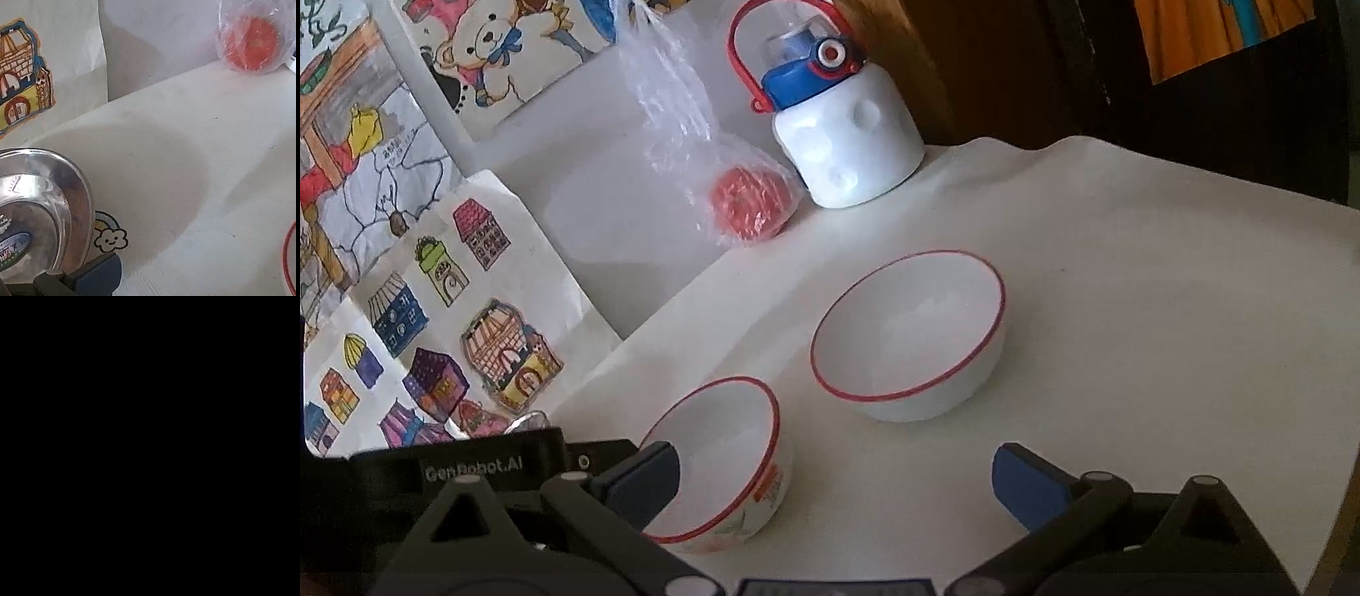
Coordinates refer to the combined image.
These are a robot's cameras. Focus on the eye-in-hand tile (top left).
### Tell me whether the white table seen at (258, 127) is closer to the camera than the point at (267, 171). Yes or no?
no

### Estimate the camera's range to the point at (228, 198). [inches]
Close to 8.8 in.

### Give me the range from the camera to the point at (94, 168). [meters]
0.261 m, roughly.

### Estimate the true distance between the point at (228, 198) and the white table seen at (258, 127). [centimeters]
Around 9.4 cm.

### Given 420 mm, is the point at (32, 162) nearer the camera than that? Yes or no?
yes

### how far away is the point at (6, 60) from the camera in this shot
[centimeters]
Approximately 24.9 cm.

